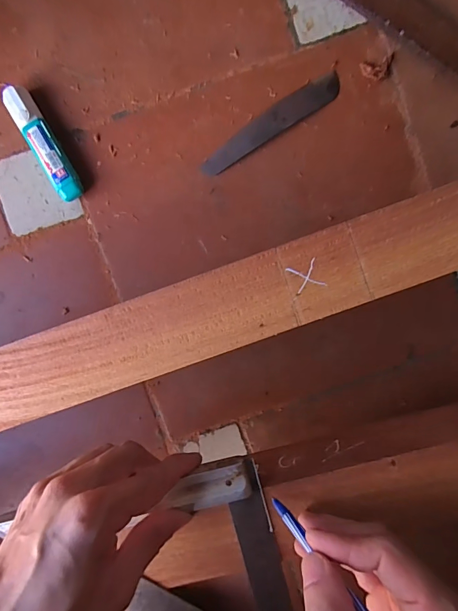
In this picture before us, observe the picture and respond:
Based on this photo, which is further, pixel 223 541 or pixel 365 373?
pixel 365 373

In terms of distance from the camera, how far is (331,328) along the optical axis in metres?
0.354

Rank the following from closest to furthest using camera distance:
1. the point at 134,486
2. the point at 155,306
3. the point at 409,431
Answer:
the point at 134,486 → the point at 155,306 → the point at 409,431

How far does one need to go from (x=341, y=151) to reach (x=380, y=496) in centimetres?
28.2

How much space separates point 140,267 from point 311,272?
177 millimetres

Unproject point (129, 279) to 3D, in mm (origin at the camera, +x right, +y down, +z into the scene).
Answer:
(-94, -25, 361)

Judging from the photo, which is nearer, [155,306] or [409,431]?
[155,306]

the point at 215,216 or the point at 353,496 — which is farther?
the point at 215,216

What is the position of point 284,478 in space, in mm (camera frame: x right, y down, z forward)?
(39, 120, 265)

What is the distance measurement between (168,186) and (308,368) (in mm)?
215

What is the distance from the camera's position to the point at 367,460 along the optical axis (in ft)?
0.852

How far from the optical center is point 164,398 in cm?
36.7

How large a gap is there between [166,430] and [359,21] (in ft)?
1.347

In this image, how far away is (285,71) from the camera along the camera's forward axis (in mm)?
340

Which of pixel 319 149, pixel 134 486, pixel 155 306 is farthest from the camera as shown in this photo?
pixel 319 149

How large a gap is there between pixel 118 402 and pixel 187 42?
335mm

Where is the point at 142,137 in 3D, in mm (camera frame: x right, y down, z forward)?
(-79, -154, 349)

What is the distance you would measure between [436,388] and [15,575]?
13.64 inches

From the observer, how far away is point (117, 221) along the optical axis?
355 millimetres

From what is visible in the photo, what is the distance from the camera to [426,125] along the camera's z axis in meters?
0.339

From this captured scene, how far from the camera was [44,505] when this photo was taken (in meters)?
0.213

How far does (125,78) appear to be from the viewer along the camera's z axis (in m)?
0.344

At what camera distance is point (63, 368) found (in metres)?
0.257
